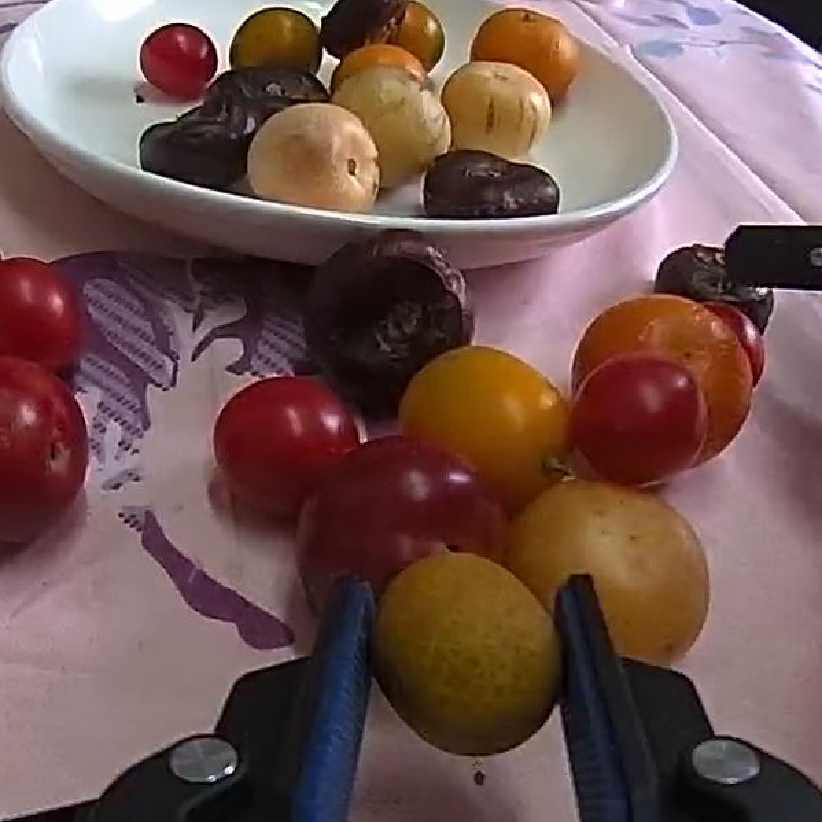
| the yellow fruit at pixel column 468, row 652 measured width | 29 millimeters |
| the yellow fruit at pixel column 468, row 652 distance to camera | 108 millimeters |
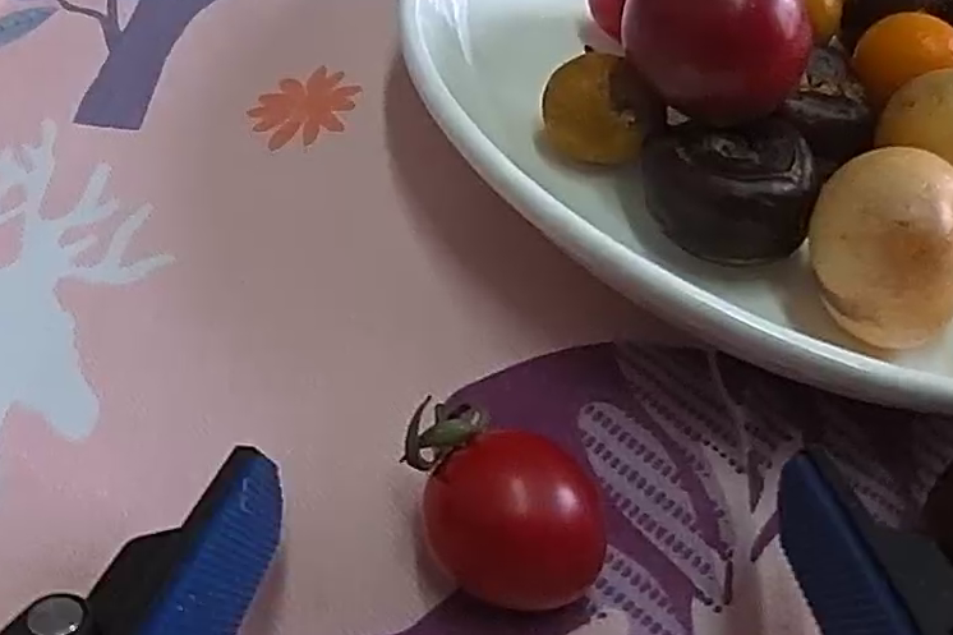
| the red cherry tomato at pixel column 515, row 518 measured width | 31 millimeters |
| the pink worktop at pixel column 282, row 286 distance to camera | 171 millimeters |
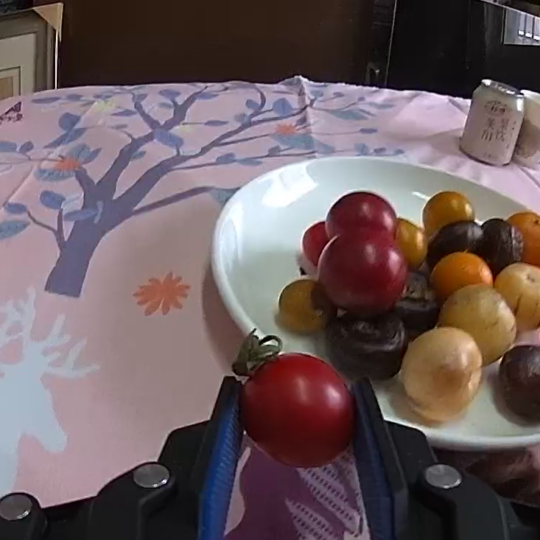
| the red tomato at pixel column 298, row 409 measured width | 28 millimeters |
| the white plate at pixel column 250, row 244 distance to camera | 267 millimeters |
